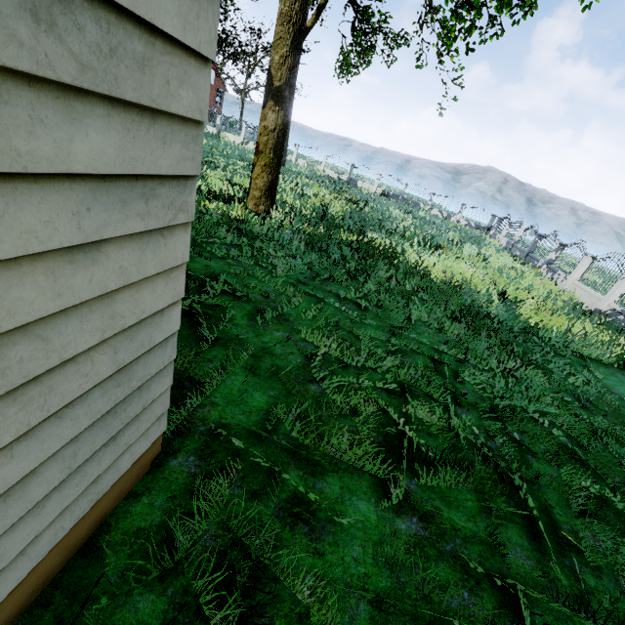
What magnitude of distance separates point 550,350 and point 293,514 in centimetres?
865

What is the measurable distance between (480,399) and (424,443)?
74.6 inches

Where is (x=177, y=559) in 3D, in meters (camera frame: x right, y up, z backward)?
(-0.94, -1.72, -2.17)

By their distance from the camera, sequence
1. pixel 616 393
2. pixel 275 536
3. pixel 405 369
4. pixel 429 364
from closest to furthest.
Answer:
pixel 275 536
pixel 405 369
pixel 429 364
pixel 616 393

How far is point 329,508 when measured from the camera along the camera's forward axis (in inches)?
111

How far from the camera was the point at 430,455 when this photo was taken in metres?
3.58

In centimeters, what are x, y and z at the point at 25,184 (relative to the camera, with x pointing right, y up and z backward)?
(-85, 38, -92)

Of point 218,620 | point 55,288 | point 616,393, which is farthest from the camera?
point 616,393

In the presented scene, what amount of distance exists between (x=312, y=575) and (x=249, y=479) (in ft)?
2.92

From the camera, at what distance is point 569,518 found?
3572 mm

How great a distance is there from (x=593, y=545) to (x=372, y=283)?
19.7 feet

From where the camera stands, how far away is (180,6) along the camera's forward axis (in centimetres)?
116

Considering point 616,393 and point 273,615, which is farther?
point 616,393

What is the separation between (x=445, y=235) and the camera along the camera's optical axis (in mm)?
18422

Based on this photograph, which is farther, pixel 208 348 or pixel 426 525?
pixel 208 348

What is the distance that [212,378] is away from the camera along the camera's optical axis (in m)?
3.68

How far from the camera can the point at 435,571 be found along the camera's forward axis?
248 centimetres

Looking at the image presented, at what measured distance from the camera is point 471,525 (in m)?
3.10

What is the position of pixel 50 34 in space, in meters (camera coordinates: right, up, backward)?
(-0.70, 0.74, -0.83)

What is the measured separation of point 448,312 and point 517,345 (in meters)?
1.88

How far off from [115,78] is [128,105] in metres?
0.10

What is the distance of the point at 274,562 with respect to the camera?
7.64ft

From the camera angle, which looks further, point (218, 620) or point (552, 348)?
point (552, 348)
